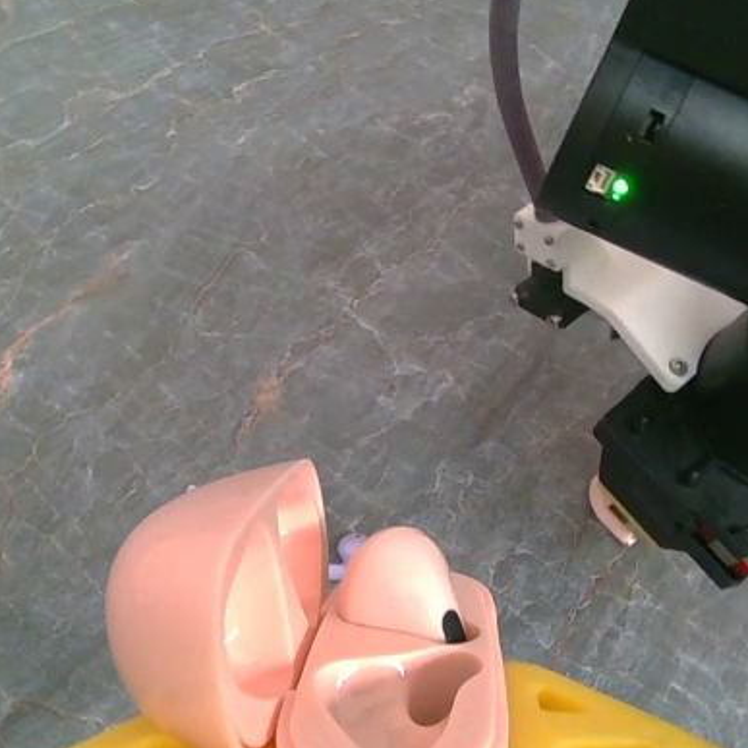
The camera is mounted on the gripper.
the seated pink earbud near (399, 578) camera distance: 77 mm.
width of the seated pink earbud near (399, 578): 11 mm.
direct distance the seated pink earbud near (399, 578)–the lid near (217, 582): 20 mm.
distance camera to the pink case: 70 mm.
